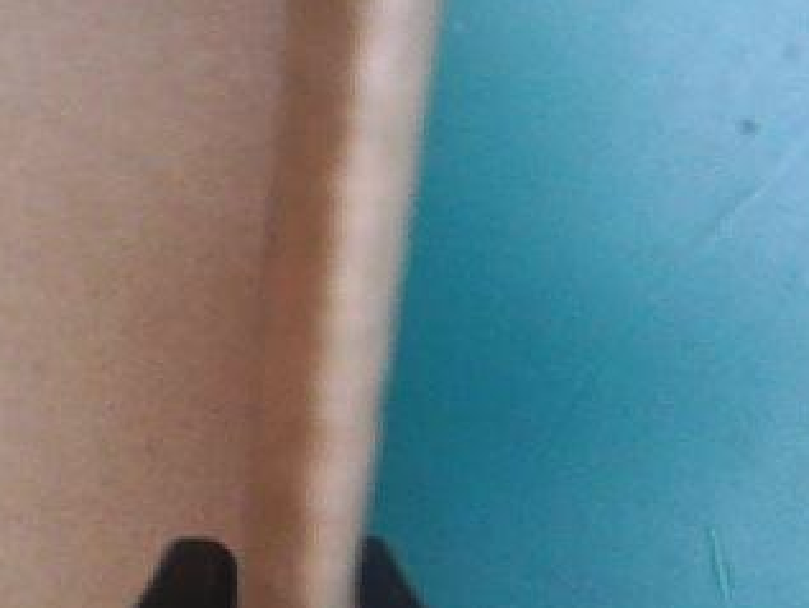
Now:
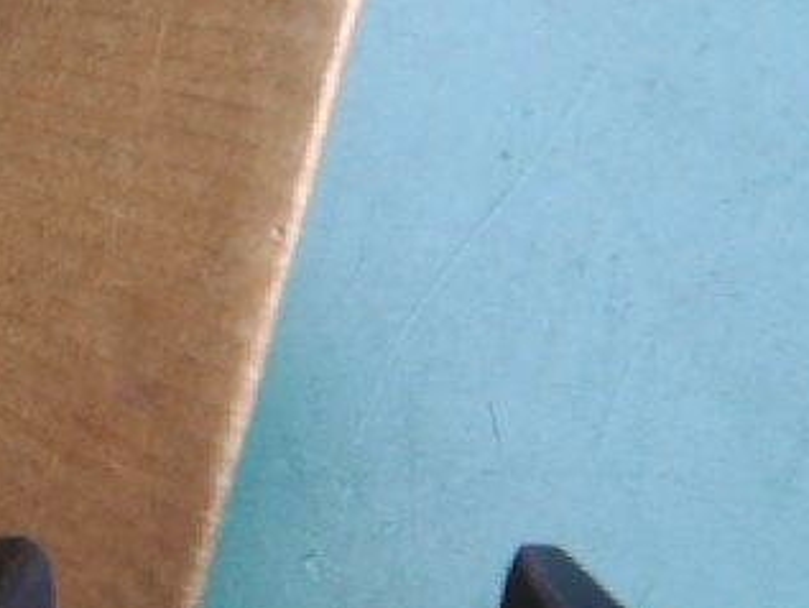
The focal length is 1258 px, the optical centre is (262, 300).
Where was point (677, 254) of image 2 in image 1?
out of view
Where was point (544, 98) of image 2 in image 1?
out of view
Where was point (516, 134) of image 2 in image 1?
[762, 101]
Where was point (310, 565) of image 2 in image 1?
out of view
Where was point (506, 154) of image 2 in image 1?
[741, 136]
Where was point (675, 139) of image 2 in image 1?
out of view
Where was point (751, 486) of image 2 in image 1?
out of view
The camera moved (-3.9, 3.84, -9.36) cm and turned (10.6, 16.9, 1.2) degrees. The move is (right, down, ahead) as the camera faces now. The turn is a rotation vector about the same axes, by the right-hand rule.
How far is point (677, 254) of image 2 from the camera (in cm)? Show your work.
In image 1: out of view, so can't triangulate
Depth ≈ 26.0 cm
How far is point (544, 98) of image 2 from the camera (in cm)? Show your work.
In image 1: out of view, so can't triangulate
Depth ≈ 25.5 cm
